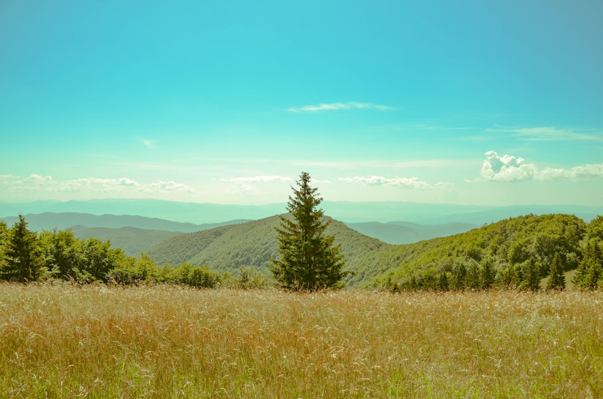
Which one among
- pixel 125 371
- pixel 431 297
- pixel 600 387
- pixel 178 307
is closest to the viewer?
pixel 600 387

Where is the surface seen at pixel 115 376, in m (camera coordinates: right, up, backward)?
(-2.25, -2.14, -4.07)

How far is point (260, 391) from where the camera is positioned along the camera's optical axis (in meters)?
3.51

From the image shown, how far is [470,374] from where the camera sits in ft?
13.2

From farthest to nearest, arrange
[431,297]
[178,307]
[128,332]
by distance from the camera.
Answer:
[431,297], [178,307], [128,332]

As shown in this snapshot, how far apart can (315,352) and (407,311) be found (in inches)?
122

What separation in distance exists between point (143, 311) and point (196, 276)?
248ft

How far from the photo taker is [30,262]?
122 ft

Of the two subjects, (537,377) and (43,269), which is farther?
(43,269)

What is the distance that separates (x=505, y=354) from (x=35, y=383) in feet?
18.8

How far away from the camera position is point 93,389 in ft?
12.1

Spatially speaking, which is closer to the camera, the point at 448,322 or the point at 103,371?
the point at 103,371

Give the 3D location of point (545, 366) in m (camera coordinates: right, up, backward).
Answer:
(2.94, -2.01, -4.05)

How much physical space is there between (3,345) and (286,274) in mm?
26516

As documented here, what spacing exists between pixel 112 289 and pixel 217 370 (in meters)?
7.88

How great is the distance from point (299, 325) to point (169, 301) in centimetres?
350

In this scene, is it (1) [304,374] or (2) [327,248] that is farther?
(2) [327,248]

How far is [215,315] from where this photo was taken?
6.46m

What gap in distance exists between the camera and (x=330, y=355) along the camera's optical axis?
421cm

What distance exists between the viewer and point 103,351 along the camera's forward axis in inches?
184

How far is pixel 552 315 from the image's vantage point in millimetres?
6328

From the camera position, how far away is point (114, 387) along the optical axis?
12.5ft

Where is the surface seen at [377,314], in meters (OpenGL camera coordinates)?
(1.41, -2.14, -6.22)
